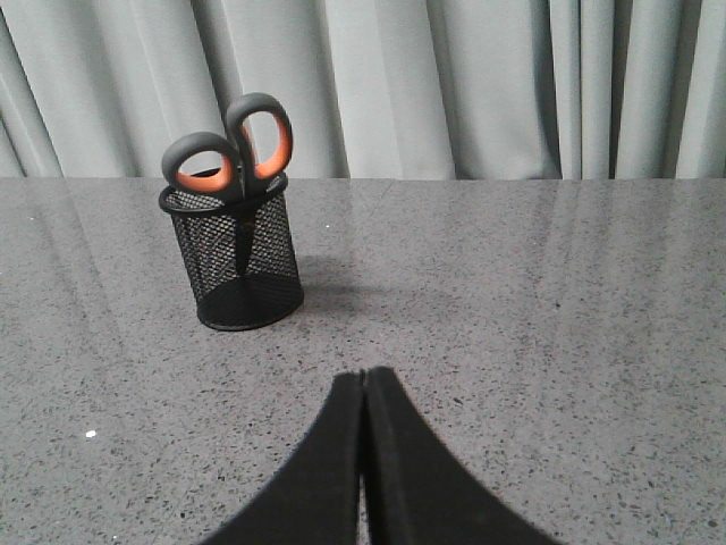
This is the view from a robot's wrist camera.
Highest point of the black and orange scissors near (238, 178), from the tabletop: 0.163 m.
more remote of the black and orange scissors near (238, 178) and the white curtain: The white curtain.
